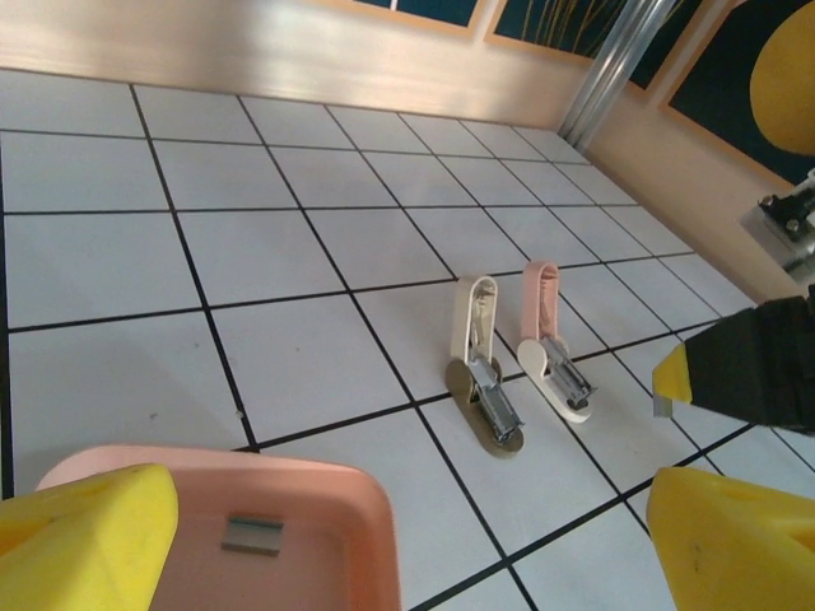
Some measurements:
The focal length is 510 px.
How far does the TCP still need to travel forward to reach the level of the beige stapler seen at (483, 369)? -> 197 mm
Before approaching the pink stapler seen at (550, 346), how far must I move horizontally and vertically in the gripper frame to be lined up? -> right by 100 mm and down by 110 mm
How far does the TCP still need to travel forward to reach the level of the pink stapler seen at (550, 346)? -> 238 mm
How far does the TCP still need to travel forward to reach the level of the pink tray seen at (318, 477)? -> 91 mm
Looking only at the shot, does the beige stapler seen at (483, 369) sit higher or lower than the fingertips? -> higher
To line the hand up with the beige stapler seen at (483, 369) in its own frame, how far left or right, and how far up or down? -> right by 46 mm and down by 102 mm
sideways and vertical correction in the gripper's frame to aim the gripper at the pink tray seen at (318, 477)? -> left by 39 mm and down by 88 mm
